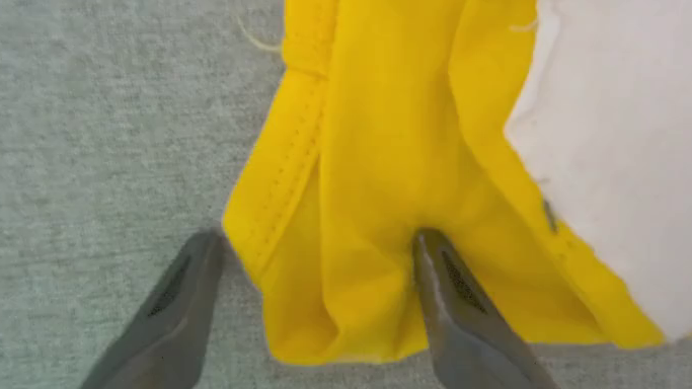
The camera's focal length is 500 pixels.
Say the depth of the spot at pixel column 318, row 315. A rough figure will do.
4 in

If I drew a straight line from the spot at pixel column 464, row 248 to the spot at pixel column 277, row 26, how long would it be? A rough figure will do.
2 in

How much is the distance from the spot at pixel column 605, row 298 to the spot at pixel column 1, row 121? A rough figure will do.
5 in

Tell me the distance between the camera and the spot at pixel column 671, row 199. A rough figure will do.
4 in

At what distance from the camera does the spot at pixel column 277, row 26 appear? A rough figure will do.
4 in

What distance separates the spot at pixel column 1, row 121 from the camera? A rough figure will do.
4 in

